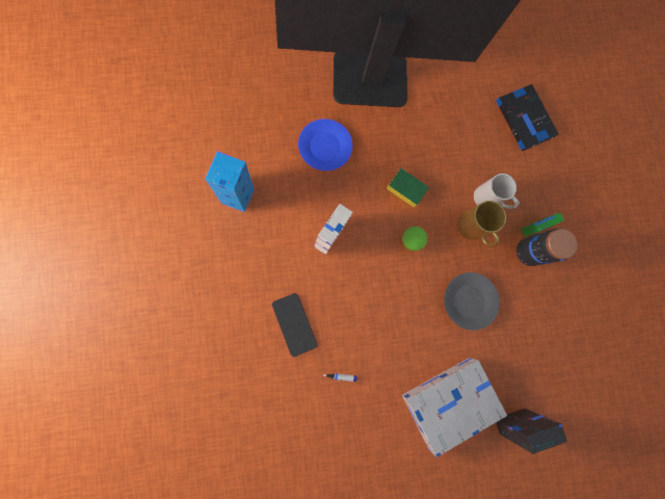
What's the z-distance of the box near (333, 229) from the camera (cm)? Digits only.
94.8

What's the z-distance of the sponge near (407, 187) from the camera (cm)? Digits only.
113.3

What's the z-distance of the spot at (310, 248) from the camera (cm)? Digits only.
111.7

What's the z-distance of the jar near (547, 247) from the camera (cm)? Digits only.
103.3

